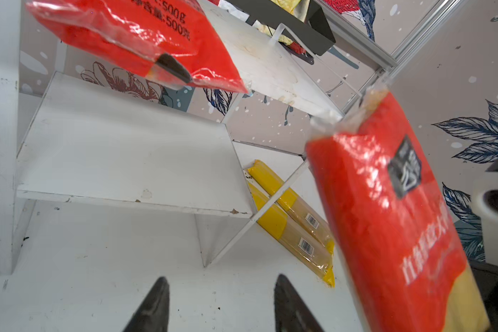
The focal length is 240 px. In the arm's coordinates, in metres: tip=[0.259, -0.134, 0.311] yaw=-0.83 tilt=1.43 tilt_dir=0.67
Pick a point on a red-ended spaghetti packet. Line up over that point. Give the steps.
Red-ended spaghetti packet: at (396, 236)
Going straight down, the gripper lands: below the picture
Offset right in the picture ≈ 0.071 m
Offset up in the picture ≈ 0.019 m
Picture right, in the arm's axes = (cos(yaw), sin(yaw)) = (cos(-0.83), sin(-0.83)) = (0.675, -0.738)
Picture up, in the arm's axes = (-sin(yaw), cos(yaw)) = (0.738, 0.675)
Move = offset right · picture right + offset up · picture up = 0.071 · (0.675, -0.738) + 0.019 · (0.738, 0.675) = (0.062, -0.040) m
Target = tip + move = (0.259, -0.134) + (0.062, -0.040) = (0.321, -0.174) m
Length of the move = √(0.062² + (-0.040)²) = 0.074 m
Lined up before moving (within 0.02 m)? 0.074 ≥ 0.02, so no
